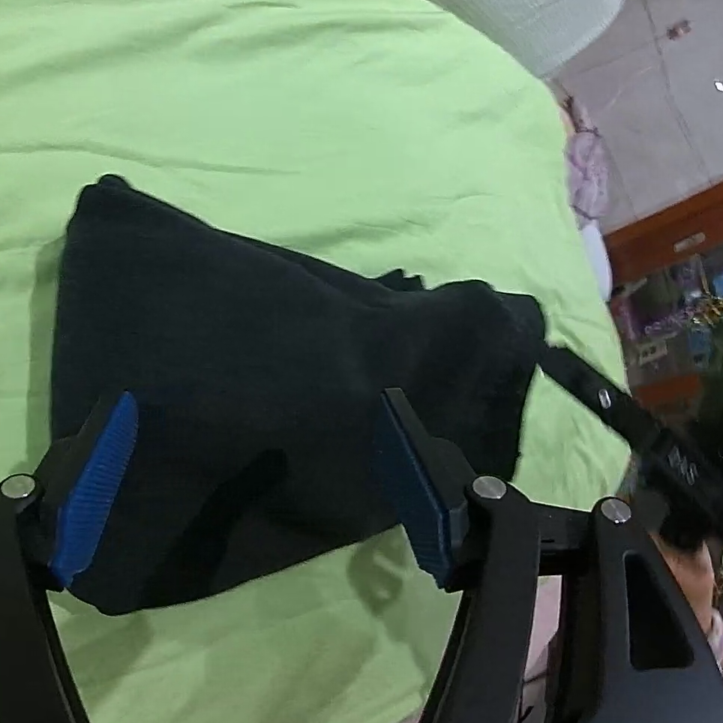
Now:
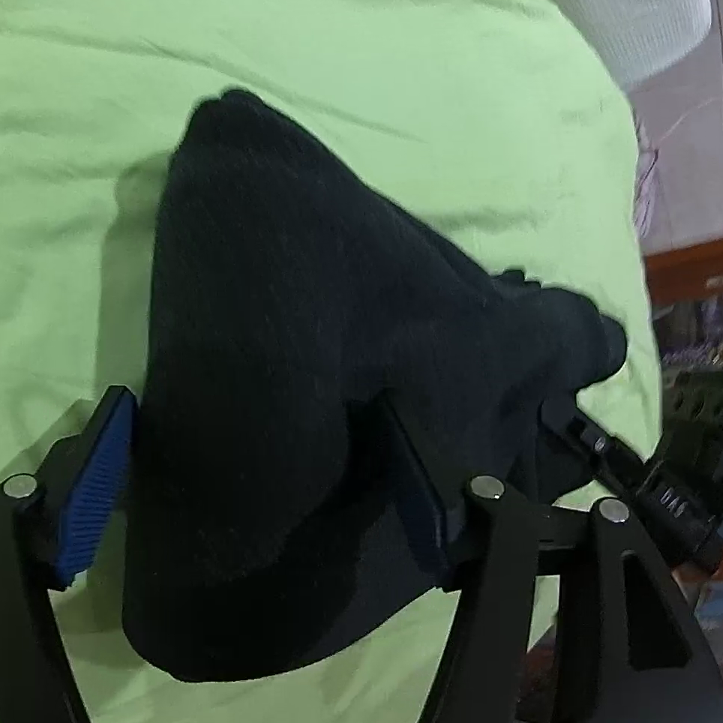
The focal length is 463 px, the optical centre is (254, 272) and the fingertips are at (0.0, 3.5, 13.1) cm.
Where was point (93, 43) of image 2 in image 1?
out of view
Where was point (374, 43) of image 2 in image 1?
[237, 99]
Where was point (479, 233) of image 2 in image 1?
[358, 245]
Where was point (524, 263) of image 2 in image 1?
[418, 264]
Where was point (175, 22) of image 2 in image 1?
[55, 121]
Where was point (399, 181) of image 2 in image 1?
[272, 212]
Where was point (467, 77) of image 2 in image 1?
[339, 108]
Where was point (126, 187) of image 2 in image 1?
[31, 253]
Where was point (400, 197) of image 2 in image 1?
[267, 227]
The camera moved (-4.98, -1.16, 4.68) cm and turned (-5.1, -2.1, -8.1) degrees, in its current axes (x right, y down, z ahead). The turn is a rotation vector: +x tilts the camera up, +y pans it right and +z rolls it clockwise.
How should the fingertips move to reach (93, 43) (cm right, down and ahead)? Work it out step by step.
In image 1: out of view, so can't triangulate
Depth ≈ 14.2 cm
Right of the camera ≈ -5.7 cm
Down from the camera ≈ -8.1 cm
From the fingertips = (right, down, depth) - fingertips = (-5.7, -8.1, 14.2) - (0.0, 3.5, 13.1) = (-5.7, -11.6, 1.1) cm
Between the fingers? no
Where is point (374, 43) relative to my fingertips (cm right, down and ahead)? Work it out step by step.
In image 1: (237, 99)
Lens distortion: too large to triangulate
Depth ≈ 22.7 cm
Right of the camera ≈ 6.6 cm
Down from the camera ≈ -12.6 cm
From the fingertips = (right, down, depth) - fingertips = (6.6, -12.6, 22.7) - (0.0, 3.5, 13.1) = (6.6, -16.1, 9.6) cm
Between the fingers? no
